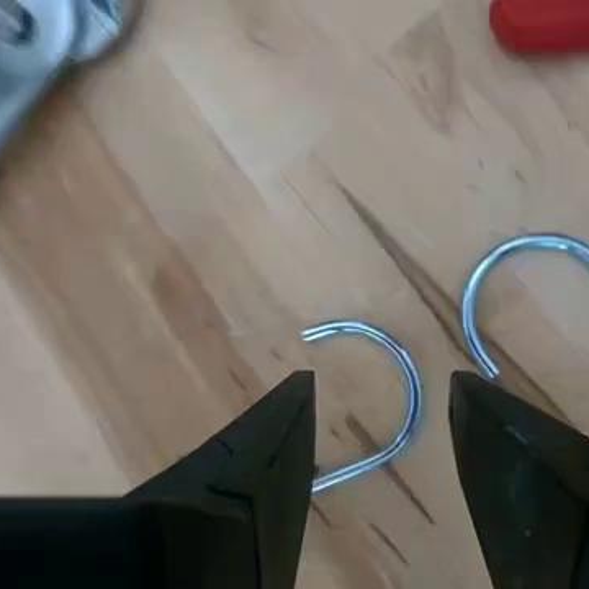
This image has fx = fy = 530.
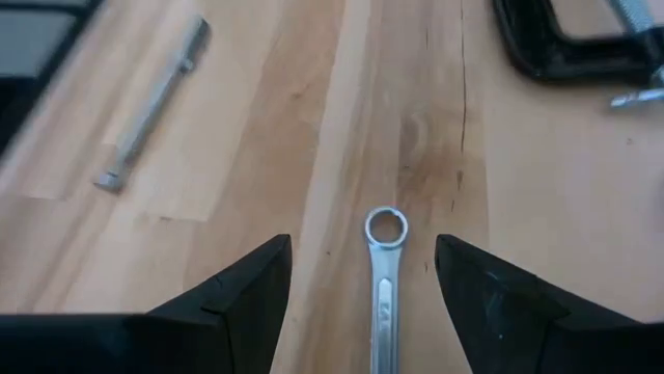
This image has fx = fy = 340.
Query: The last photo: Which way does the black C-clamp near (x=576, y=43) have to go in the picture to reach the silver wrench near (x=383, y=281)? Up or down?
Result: Down.
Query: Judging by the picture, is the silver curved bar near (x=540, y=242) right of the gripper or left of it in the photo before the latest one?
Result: Right.
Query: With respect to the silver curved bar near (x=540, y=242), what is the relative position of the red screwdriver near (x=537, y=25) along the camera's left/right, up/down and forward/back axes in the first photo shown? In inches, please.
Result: 0.1 in left; 2.1 in up; 0.3 in back.
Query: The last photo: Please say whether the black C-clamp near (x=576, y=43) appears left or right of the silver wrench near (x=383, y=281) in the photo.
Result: Right.
